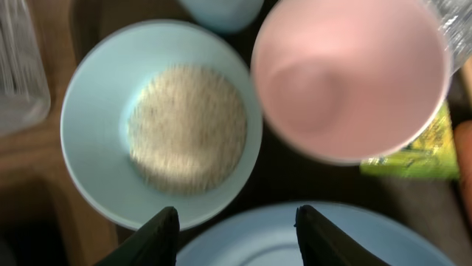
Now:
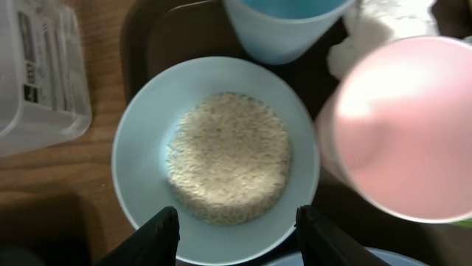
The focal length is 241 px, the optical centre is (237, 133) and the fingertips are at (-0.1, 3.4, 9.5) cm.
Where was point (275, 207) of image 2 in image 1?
[232, 174]
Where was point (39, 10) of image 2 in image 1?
out of view
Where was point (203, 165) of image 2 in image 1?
[161, 139]
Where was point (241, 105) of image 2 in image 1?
[194, 75]
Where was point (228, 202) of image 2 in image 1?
[187, 173]
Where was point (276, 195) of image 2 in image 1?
[232, 162]
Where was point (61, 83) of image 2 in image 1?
[9, 65]
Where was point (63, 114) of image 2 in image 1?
[15, 98]
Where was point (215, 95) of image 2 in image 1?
[169, 68]
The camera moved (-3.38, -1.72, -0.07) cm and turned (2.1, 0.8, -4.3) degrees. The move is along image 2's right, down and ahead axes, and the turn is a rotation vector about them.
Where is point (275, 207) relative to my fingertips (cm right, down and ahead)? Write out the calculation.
Same point in image 1: (232, 174)
Lens distortion: small
With the camera's turn undone = (232, 174) rotated by (-2.1, -0.8, 4.3) degrees = (225, 183)
Parallax in x = 225 − 275 = -50 px
Pixels from centre = 225 − 237 = -12 px
Depth = (focal length × move right − pixels from centre × move ahead) / parallax = (241 × (-3.38) − (-12) × (-0.07)) / (-50) = (-814.58 − 0.84) / (-50) = -815.42 / (-50) = 16.3 cm
Right of the camera = (x − centre x) × depth / focal length = (275 − 237) × 16.3 / 241 = 2.6 cm
Down from the camera = (y − centre y) × depth / focal length = (207 − 133) × 16.3 / 241 = 5.0 cm
Offset = (right, down, depth) − fingertips = (2.6, 5.0, 16.3) − (-0.1, 3.4, 9.5) = (2.7, 1.6, 6.8) cm
Between the fingers? no
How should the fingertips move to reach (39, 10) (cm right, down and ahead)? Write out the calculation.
Same point in image 1: out of view, so can't triangulate
Estimated depth ≈ 15.4 cm
Right of the camera ≈ -12.9 cm
Down from the camera ≈ -8.0 cm
Offset = (right, down, depth) − fingertips = (-12.9, -8.0, 15.4) − (-0.1, 3.4, 9.5) = (-12.8, -11.4, 5.9) cm
Between the fingers? no
